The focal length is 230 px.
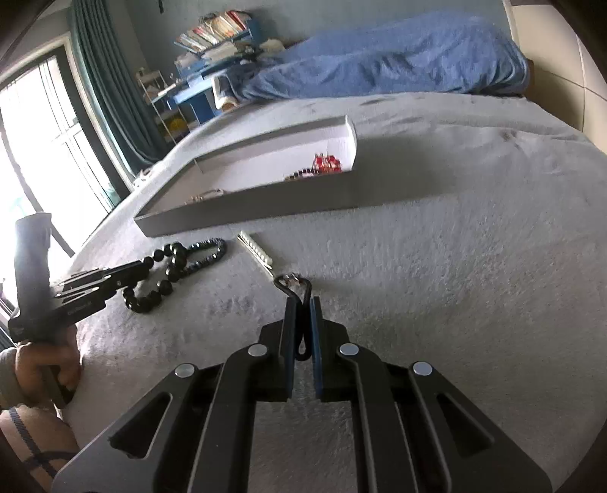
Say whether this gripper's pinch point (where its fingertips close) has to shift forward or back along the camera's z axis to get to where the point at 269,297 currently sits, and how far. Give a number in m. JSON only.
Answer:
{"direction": "forward", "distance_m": 0.027}

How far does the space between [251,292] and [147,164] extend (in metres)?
2.08

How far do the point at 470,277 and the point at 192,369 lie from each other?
156 millimetres

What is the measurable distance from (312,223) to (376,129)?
0.853ft

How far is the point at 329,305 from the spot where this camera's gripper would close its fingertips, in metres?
0.02

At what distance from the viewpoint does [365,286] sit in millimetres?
142

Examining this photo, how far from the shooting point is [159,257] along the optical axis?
0.22 m

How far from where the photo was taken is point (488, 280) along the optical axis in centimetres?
11.2

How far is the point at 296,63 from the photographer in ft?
2.61

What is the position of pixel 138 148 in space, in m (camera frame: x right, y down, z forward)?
(-1.394, -0.863, 1.520)

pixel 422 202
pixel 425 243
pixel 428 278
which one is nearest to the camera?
pixel 428 278

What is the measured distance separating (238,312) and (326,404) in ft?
0.28

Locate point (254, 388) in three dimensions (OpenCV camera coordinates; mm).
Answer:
(-15, 45, 65)

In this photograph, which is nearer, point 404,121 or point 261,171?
point 261,171

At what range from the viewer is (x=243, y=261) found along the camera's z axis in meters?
0.19

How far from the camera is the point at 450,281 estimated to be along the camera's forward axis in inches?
4.83

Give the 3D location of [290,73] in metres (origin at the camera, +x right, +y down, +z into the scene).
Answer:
(-0.042, -0.756, 0.801)

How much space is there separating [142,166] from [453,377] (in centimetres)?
222.7

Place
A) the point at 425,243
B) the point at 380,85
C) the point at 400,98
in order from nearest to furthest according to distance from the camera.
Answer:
the point at 425,243 < the point at 400,98 < the point at 380,85

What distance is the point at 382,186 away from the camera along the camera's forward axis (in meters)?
0.22

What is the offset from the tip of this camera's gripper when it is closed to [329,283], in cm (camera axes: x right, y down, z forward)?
(1.8, -1.4, 2.3)

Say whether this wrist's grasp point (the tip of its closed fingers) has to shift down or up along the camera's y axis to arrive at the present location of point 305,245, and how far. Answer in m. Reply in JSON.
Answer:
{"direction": "up", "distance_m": 0.040}

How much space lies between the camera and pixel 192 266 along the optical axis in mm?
200

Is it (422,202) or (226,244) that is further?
(226,244)

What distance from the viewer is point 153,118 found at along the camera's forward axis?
159.0 centimetres

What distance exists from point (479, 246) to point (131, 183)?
2.30m

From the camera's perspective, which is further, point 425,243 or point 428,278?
point 425,243
